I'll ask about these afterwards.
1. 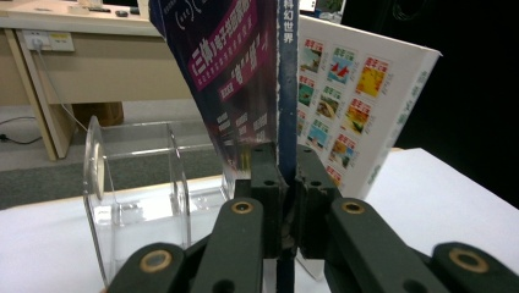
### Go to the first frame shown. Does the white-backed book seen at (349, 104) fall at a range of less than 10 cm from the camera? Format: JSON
{"value": false}

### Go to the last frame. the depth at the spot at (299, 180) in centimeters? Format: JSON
{"value_cm": 9}

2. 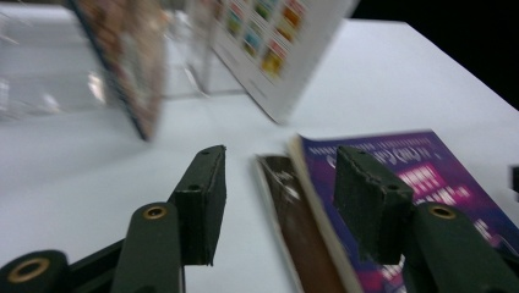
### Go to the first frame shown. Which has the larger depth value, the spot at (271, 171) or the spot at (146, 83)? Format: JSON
{"value": "spot at (146, 83)"}

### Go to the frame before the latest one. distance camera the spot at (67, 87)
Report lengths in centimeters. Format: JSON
{"value_cm": 129}

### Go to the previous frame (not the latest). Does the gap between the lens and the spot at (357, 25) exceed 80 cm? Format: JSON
{"value": true}

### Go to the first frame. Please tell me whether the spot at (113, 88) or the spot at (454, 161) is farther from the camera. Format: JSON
{"value": "spot at (113, 88)"}

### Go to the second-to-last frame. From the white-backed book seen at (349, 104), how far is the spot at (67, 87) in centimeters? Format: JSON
{"value_cm": 149}

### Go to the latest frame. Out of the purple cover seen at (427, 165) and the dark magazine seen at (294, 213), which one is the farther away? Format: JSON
{"value": "purple cover"}

